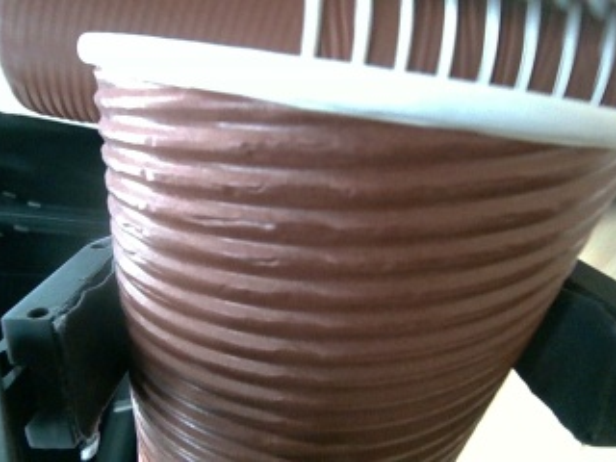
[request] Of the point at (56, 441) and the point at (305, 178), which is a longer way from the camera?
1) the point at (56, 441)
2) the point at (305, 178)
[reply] 1
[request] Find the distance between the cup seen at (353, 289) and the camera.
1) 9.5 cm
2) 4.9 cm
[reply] 2
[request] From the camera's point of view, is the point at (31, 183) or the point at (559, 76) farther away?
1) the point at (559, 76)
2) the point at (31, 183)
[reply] 2
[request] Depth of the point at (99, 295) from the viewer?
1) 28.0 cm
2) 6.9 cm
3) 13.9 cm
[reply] 2
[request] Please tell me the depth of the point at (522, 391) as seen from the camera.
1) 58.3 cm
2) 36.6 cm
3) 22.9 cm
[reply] 3
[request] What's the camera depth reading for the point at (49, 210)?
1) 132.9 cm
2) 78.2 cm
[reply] 1
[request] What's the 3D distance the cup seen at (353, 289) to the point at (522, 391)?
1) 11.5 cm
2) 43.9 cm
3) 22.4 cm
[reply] 3
